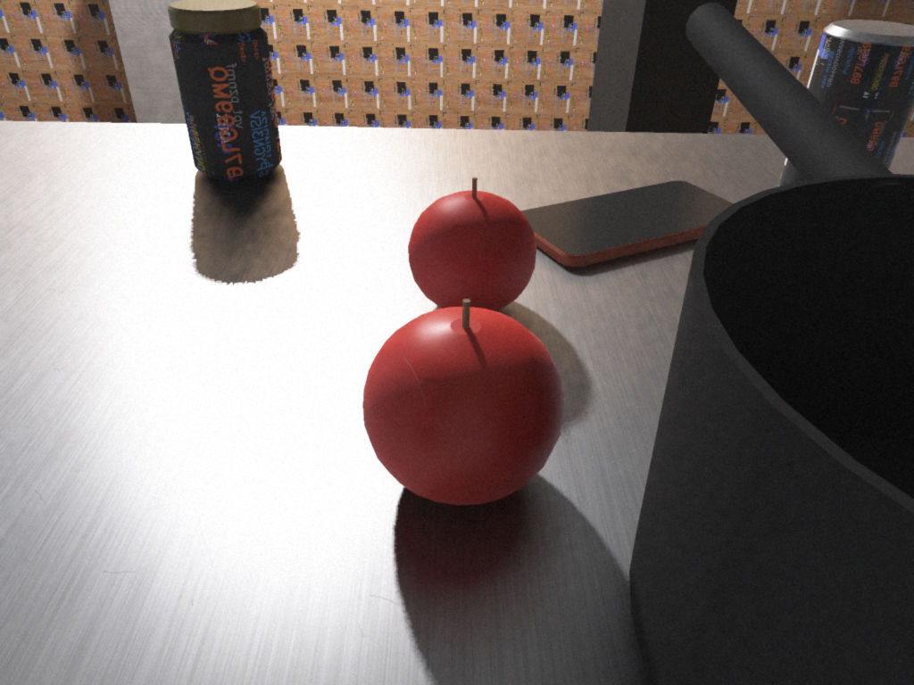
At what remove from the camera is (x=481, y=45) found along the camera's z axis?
10.308ft

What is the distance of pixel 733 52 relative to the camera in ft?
1.043

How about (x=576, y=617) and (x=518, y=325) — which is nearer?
(x=576, y=617)

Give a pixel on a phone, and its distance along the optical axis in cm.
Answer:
(623,222), 45.9 cm

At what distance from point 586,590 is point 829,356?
136 millimetres

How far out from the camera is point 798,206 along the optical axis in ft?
0.753

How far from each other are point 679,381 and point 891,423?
168 mm

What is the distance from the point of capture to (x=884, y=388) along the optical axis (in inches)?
10.97

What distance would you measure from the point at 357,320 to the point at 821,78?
344 mm

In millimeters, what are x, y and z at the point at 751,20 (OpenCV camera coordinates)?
(1314, -1433, 3080)

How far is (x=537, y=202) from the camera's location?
50.5cm

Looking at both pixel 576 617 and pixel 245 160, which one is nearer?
pixel 576 617

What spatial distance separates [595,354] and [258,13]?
1.137 feet

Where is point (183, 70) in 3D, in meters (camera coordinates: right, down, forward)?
(-0.191, -0.191, 0.484)

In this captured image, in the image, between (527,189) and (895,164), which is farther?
(895,164)

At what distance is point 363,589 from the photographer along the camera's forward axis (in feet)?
0.750

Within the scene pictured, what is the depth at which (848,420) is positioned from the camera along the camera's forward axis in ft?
0.949

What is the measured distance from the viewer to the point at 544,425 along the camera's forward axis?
0.762 ft
